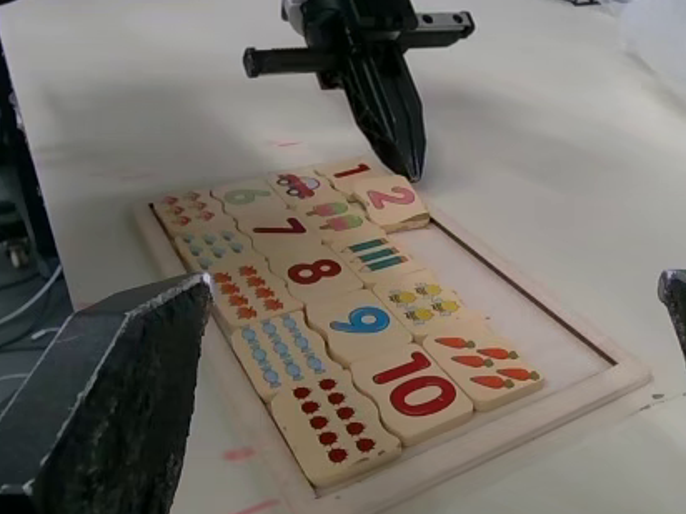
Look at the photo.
Prompt: What is the distance between the camera and point [328, 261], in mm? Number only.
Response: 266

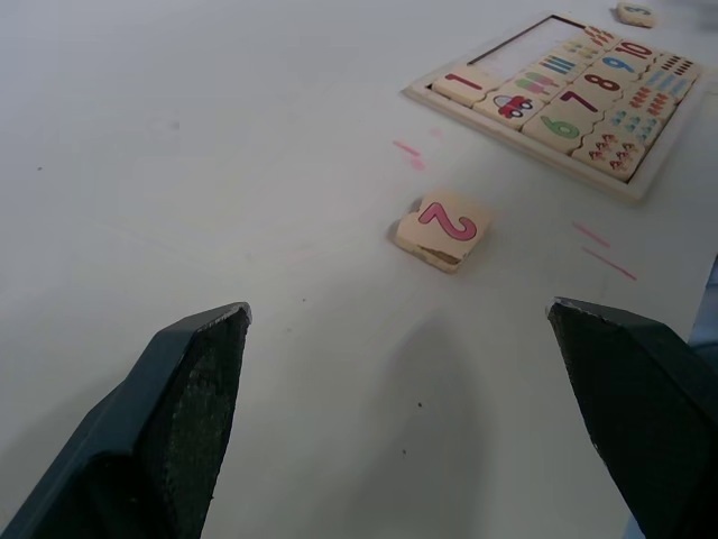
Prompt: What is the distance between the camera and point [338, 211], in mm? Number only.
Response: 172

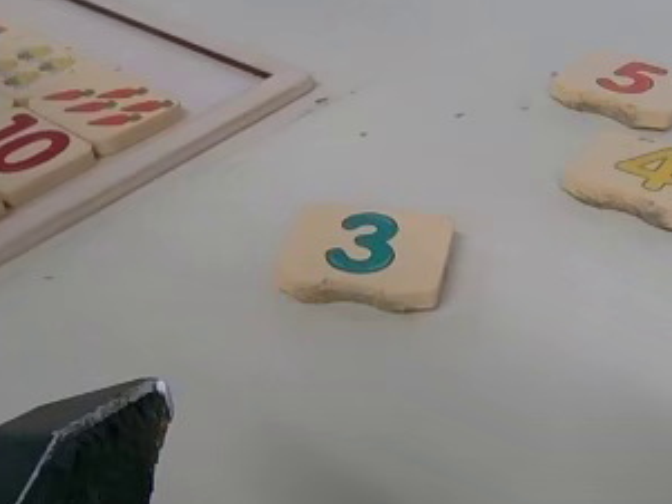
Prompt: What is the distance between the camera and point [275, 54], in mm? Number only.
Response: 274

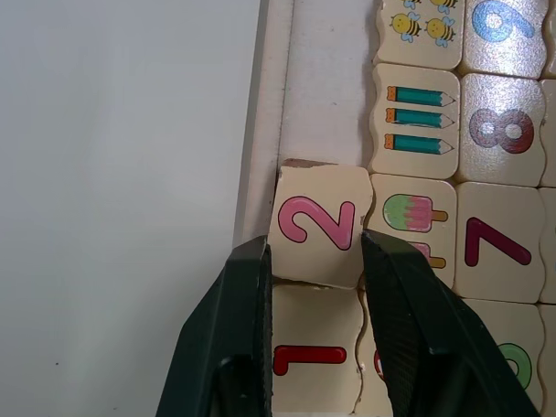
Prompt: What is the distance between the camera and point [374, 31], in mm? Number only.
Response: 117

